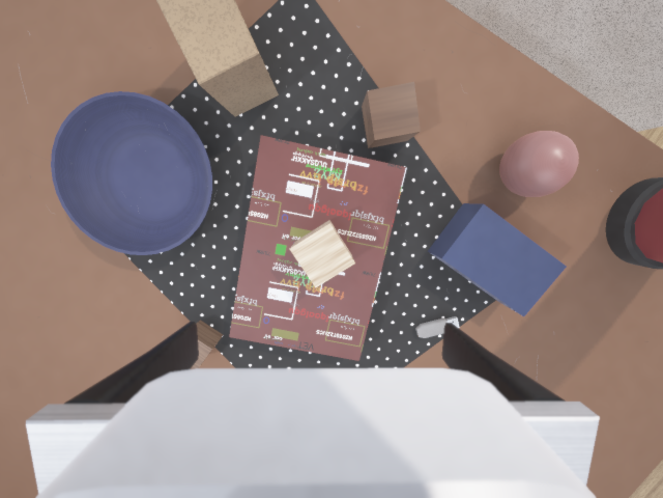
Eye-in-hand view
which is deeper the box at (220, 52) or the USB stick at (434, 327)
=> The USB stick lies farther out.
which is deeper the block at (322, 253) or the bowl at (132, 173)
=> The bowl lies farther out.
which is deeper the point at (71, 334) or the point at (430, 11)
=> The point at (71, 334) lies farther out.
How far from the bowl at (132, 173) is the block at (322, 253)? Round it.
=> Somewhere around 21 centimeters.
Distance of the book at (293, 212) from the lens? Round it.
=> Roughly 25 centimeters from the viewpoint.
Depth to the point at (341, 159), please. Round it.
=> 24 centimeters, roughly.
